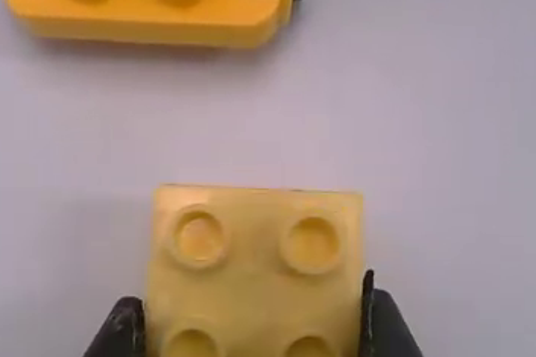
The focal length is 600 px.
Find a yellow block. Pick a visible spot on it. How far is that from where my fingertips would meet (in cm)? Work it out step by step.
Where the fingertips would meet: pixel (224, 336), depth ≈ 9.5 cm
Yellow block: pixel (257, 271), depth ≈ 8.1 cm
Ahead = object depth - fingertip depth = 8.1 - 9.5 = -1.4 cm
Right of the fingertips ≈ 0.4 cm
Down from the fingertips ≈ -1.4 cm
Distance = √(ahead² + right² + down²) = √((-1.4)² + 0.4² + (-1.4)²) = 2.0 cm
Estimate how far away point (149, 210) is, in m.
0.114
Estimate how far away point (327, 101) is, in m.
0.119
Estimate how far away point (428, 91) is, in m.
0.118
